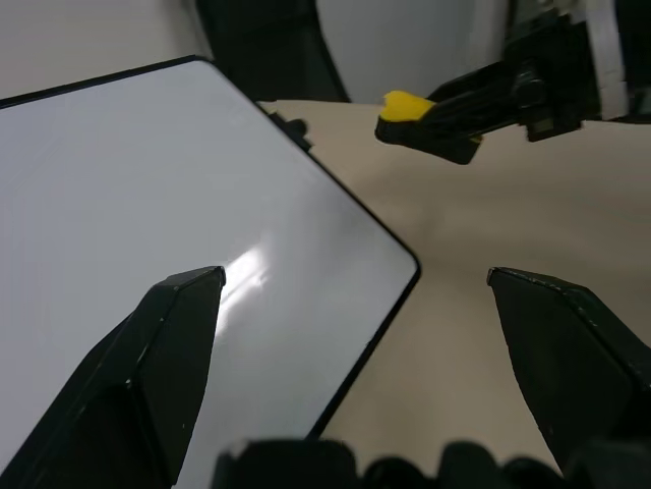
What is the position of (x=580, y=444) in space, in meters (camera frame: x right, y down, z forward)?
(0.044, 0.034, 0.068)

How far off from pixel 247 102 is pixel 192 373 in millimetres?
210

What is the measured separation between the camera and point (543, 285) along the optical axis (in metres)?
0.08

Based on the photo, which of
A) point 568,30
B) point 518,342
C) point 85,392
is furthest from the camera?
point 568,30

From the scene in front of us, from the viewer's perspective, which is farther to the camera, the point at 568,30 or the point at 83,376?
the point at 568,30

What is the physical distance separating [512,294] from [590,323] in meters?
0.03

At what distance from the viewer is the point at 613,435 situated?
0.203 ft

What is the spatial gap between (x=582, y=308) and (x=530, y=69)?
0.519 feet

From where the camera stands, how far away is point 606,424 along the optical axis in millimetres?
63

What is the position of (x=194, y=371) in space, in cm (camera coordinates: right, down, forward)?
(-2.6, 2.5, 7.8)

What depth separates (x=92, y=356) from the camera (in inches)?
2.47

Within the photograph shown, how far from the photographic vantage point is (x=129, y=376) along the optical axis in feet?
0.19

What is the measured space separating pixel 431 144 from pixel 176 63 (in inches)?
6.37

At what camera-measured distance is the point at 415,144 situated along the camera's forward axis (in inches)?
9.22

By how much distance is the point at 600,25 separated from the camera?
0.540 ft

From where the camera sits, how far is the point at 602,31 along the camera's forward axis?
0.540 feet

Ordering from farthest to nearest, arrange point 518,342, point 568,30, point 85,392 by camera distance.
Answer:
point 568,30
point 518,342
point 85,392

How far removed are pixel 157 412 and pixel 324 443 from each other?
0.03m

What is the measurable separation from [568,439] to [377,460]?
38 millimetres

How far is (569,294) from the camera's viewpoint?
74 millimetres

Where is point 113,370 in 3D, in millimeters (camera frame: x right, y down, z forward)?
(-32, 18, 59)

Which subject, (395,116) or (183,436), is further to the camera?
(395,116)
